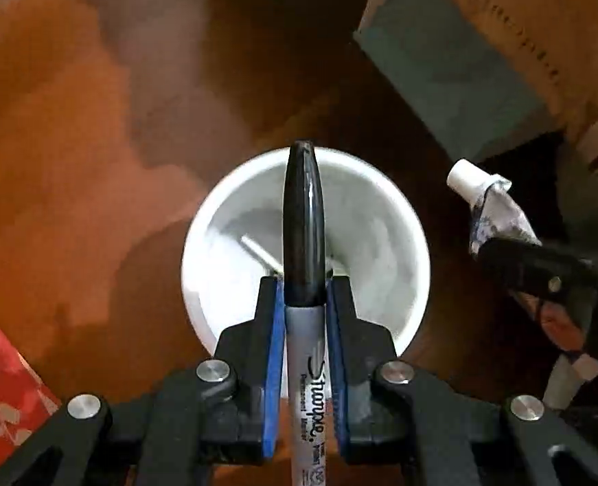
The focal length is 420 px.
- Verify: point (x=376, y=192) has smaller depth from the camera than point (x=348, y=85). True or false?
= True.
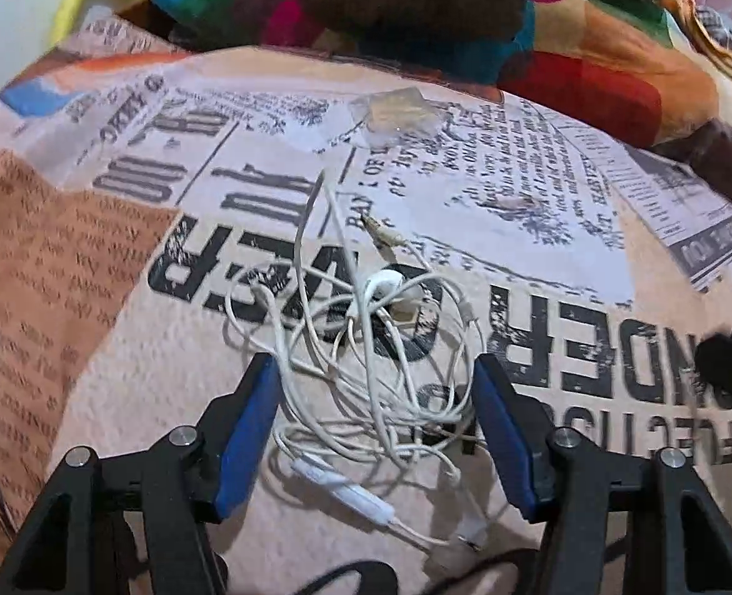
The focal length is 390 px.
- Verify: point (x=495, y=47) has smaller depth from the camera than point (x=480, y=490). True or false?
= False.
